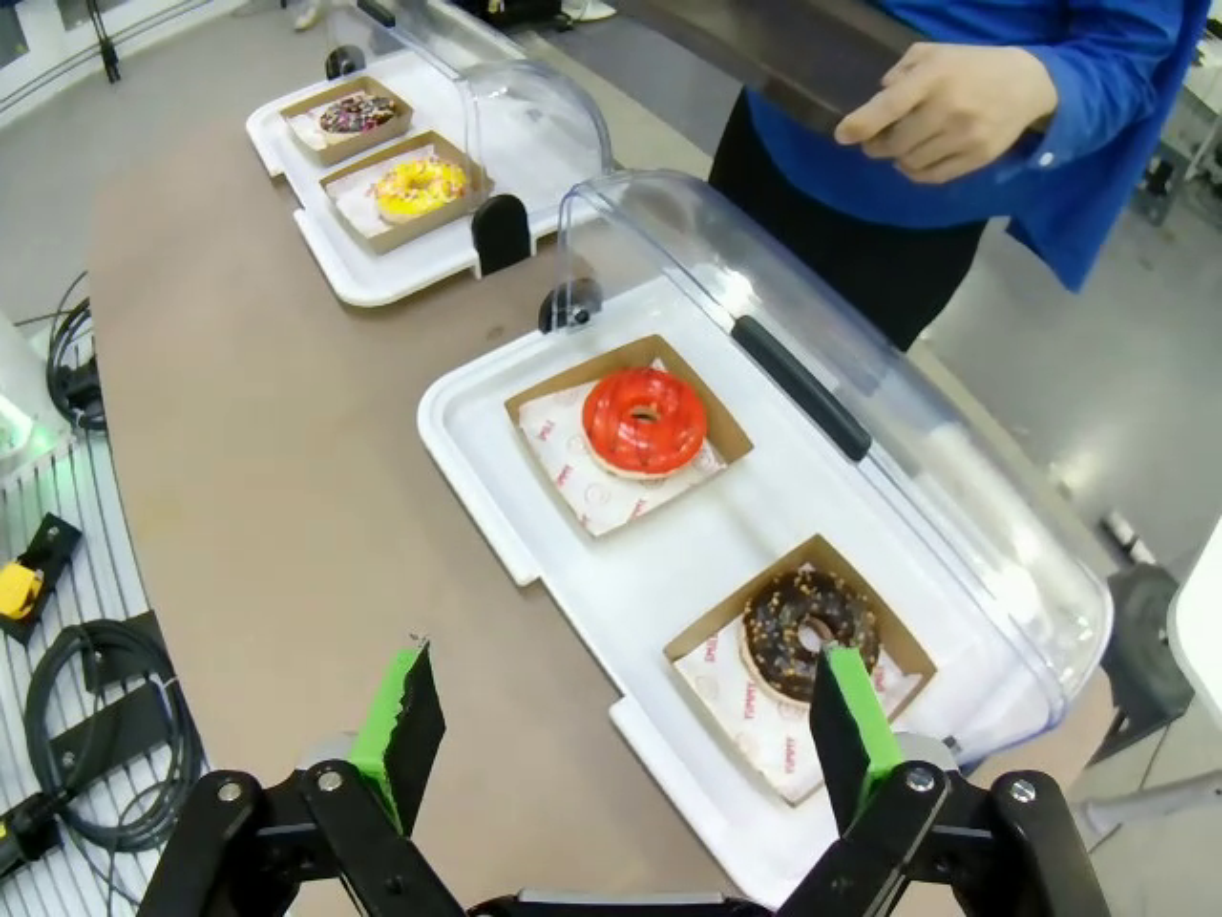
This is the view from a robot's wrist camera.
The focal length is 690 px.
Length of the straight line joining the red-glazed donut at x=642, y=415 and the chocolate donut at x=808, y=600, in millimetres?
185 millimeters

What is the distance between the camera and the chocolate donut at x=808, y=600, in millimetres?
437 millimeters

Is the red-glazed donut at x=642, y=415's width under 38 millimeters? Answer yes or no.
no

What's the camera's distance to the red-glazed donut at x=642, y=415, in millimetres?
518 millimeters

